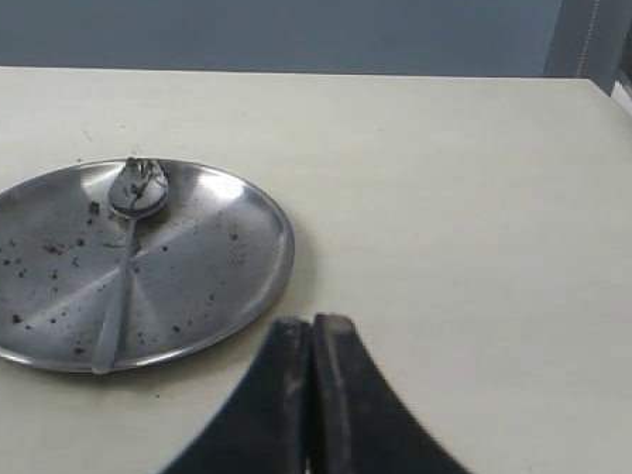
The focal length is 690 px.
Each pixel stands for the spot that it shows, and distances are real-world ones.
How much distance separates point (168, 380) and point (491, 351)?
177 millimetres

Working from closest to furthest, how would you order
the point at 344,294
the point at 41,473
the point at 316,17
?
the point at 41,473 → the point at 344,294 → the point at 316,17

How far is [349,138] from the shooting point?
1.902 ft

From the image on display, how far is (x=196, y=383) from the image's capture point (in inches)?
14.40

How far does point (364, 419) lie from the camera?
0.09 metres

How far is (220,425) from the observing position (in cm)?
8.4

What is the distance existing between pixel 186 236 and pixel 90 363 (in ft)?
0.38

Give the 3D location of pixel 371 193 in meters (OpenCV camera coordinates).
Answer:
(0.041, -0.032, 0.515)

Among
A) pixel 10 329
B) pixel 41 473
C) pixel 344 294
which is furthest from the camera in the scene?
pixel 344 294

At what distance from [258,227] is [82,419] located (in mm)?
159

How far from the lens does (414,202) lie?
51.0 centimetres

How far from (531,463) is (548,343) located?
0.275 ft

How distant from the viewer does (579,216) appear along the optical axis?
50.8 cm

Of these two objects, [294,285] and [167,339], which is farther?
[294,285]

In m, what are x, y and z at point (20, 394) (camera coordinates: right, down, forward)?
(-0.146, 0.077, 0.354)

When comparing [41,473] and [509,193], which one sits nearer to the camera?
[41,473]

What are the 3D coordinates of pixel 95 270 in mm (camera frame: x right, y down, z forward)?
(-132, 20, 421)

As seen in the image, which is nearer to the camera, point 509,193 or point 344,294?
point 344,294

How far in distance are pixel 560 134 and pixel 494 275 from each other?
0.22 m

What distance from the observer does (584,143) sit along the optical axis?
599 mm

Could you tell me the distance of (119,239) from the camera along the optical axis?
1.456ft

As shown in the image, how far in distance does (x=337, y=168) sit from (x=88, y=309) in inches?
8.87

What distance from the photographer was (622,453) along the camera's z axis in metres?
0.35
